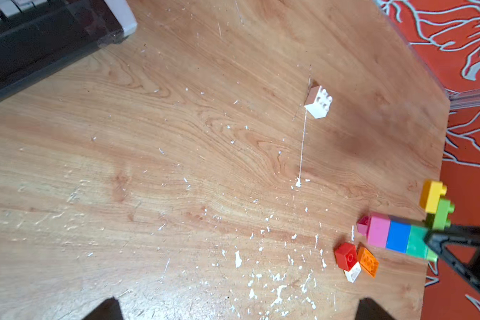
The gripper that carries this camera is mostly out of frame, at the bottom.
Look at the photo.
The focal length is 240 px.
sideways move to the blue brick at (398, 232) (cm)	right by 18.6
lateral move to align with the small pink brick at (380, 222) (cm)	right by 16.8
remaining stroke from fingertips to the small pink brick at (380, 222) (cm)	16.7
